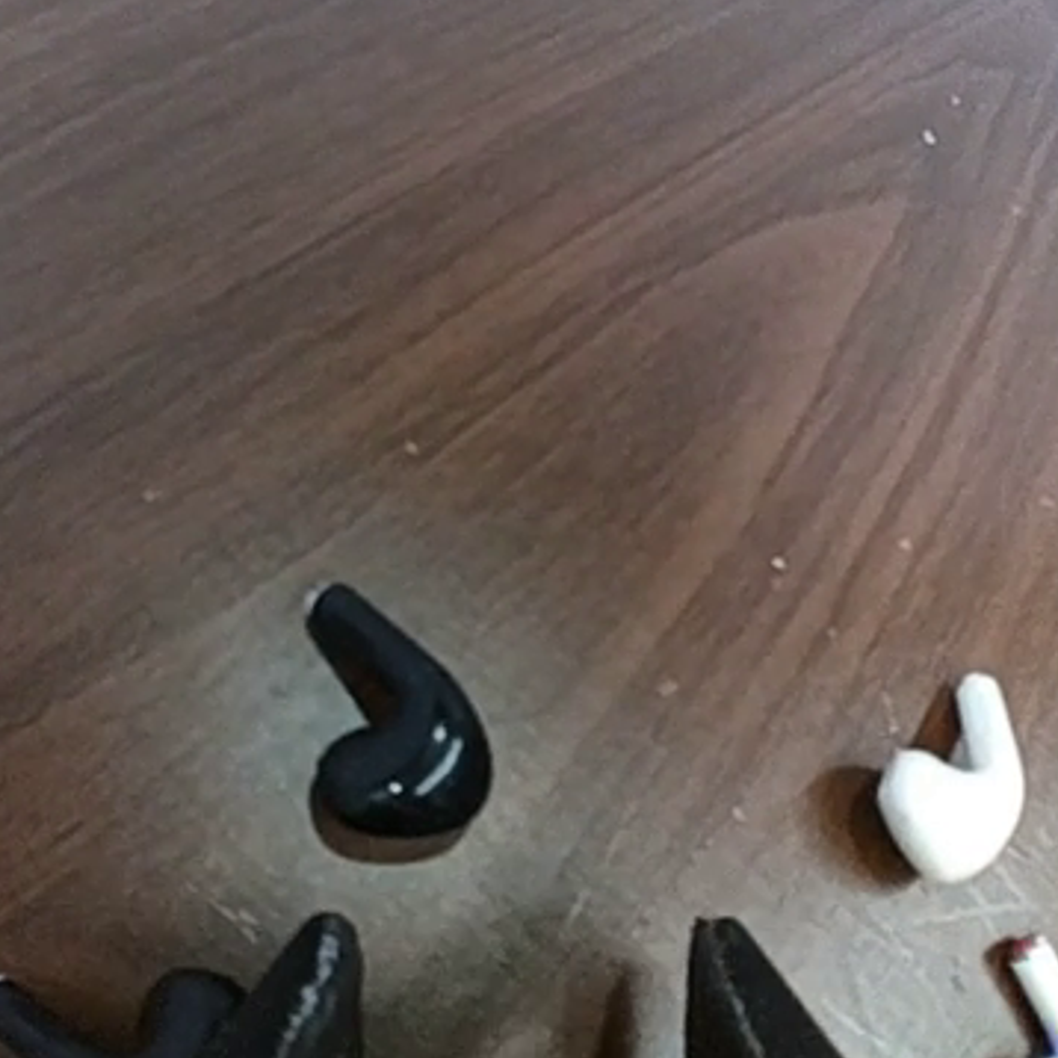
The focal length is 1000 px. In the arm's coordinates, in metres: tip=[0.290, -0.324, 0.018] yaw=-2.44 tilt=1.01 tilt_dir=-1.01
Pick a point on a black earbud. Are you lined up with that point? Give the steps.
Black earbud: at (412, 775)
Going straight down, the gripper lands at: (508, 968)
Gap right in the picture ≈ -0.012 m
Gap up in the picture ≈ 0.020 m
Picture right, in the arm's axes = (cos(yaw), sin(yaw)) = (cos(-2.44), sin(-2.44)) = (-0.764, -0.645)
Picture up, in the arm's axes = (-sin(yaw), cos(yaw)) = (0.645, -0.764)
Move = gap right × picture right + gap up × picture up = -0.012 × (-0.764, -0.645) + 0.020 × (0.645, -0.764) = (0.022, -0.008) m
Goal = tip + move = (0.290, -0.324) + (0.022, -0.008) = (0.312, -0.332) m
Distance to move = √(0.022² + (-0.008)²) = 0.023 m
Lined up (within 0.02 m)? 0.023 ≥ 0.02, so no
